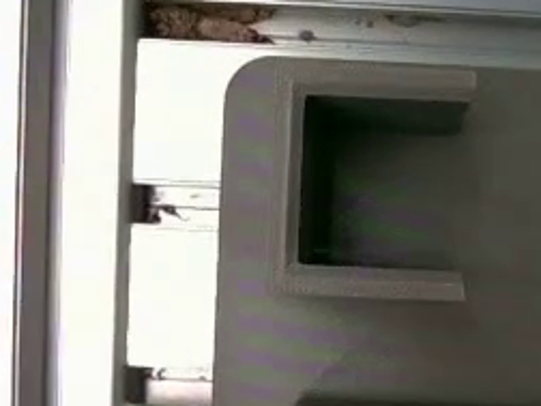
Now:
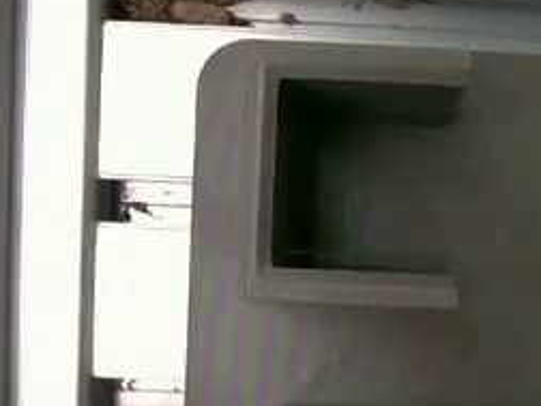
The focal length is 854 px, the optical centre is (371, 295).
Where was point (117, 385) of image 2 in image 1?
[147, 374]
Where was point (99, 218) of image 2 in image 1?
[133, 219]
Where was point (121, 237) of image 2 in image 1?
[153, 237]
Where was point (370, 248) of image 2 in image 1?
[383, 247]
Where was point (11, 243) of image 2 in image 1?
[52, 243]
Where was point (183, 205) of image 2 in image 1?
[210, 207]
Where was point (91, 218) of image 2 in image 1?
[125, 219]
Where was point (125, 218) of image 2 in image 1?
[155, 219]
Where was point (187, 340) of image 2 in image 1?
[215, 332]
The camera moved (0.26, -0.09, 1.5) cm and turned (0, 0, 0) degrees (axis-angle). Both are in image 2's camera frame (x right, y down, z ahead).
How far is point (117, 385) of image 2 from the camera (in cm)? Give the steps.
Match in image 1: (147, 374)
Lens distortion: small
With the camera's turn undone = (147, 374) rotated by (0, 0, 0) degrees = (147, 374)
Shift in x = 147 − 117 = 30 px
Pixels from centre = 147 − 371 = -224 px
Depth = (focal length × move right − pixels from centre × move ahead) ÷ shift = (854 × 0.26 − (-224) × 1.5) ÷ 30 = (222.04 − (-336)) ÷ 30 = 558.04 ÷ 30 = 18.6 cm
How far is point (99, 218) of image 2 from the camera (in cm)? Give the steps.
Match in image 1: (133, 219)
Lens distortion: small
With the camera's turn undone = (133, 219) rotated by (0, 0, 0) degrees = (133, 219)
Shift in x = 133 − 99 = 34 px
Pixels from centre = 133 − 371 = -238 px
Depth = (focal length × move right − pixels from centre × move ahead) ÷ shift = (854 × 0.26 − (-238) × 1.5) ÷ 34 = (222.04 − (-357)) ÷ 34 = 579.04 ÷ 34 = 17.0 cm
